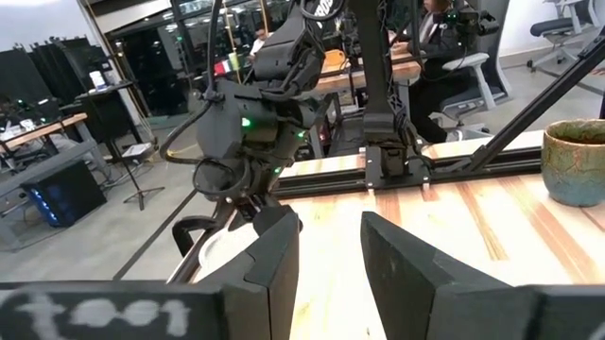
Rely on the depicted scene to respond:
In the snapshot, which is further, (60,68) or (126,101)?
(126,101)

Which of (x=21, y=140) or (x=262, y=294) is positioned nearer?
(x=262, y=294)

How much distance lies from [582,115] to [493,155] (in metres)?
2.626

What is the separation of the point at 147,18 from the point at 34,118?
242.5 centimetres

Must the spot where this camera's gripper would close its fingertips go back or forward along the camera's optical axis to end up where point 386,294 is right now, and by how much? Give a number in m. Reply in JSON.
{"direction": "back", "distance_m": 0.027}

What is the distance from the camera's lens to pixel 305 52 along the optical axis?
0.333 metres

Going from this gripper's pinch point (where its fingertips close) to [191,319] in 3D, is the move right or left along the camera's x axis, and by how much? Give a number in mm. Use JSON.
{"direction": "left", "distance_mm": 23}

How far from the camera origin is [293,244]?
0.083 meters

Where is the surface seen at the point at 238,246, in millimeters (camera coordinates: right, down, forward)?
(-104, 116, 481)

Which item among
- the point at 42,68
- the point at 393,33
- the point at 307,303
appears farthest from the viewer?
the point at 42,68

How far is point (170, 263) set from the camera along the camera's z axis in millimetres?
1960

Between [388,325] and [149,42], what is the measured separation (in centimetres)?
561.2

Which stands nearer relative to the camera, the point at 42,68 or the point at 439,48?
the point at 439,48

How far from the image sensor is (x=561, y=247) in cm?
40.7

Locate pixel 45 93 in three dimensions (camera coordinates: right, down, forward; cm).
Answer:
(-279.7, -85.5, 327.2)

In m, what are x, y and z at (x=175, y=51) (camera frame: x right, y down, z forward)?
(-2.036, -1.915, 4.790)

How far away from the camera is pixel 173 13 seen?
4583mm

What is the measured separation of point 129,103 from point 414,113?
3765 mm

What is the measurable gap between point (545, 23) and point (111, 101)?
17.523 feet

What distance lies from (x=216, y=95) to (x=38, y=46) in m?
4.367

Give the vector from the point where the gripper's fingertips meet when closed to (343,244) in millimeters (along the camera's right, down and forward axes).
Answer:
(55, 101, 406)

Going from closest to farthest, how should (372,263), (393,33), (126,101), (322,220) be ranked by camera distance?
(372,263), (393,33), (322,220), (126,101)

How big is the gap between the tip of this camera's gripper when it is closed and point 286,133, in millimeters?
246

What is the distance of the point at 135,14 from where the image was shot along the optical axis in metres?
4.598

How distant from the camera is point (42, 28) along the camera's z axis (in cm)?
378.3

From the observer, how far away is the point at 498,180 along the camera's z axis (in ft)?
1.874

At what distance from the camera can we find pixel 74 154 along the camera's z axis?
2.991m
